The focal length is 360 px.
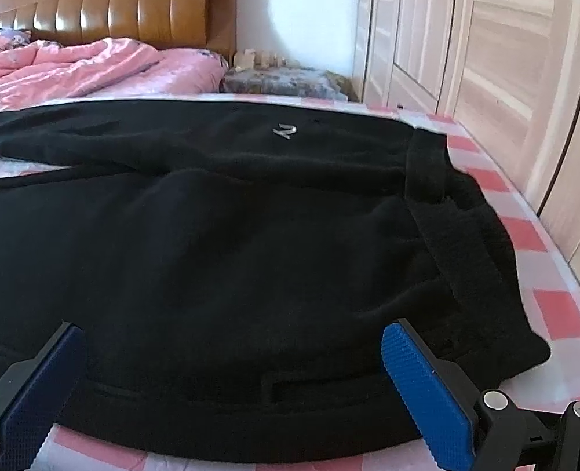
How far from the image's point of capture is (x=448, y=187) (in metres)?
0.34

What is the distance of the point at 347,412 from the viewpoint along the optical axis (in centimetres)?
17.9

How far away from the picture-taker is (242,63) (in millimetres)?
1645

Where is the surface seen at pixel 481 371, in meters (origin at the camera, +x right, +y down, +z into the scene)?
(0.124, 0.085, 0.193)

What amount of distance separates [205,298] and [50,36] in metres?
2.06

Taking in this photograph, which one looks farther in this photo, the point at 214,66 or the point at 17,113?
the point at 214,66

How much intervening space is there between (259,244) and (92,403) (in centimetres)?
16.2

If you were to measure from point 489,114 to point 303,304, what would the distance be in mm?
466

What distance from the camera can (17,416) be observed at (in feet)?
0.18

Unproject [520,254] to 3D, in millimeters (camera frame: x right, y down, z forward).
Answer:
(235, 20, 309)

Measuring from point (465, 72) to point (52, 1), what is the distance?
2.05m

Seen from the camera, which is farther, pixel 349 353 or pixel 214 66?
pixel 214 66

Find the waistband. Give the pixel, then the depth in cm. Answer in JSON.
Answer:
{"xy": [459, 225], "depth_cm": 27.4}

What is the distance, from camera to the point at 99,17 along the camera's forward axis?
4.593 ft

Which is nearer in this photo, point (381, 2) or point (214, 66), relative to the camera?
point (381, 2)

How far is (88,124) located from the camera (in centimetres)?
45.1

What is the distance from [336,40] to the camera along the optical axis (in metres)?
1.65

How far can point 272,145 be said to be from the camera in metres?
0.40
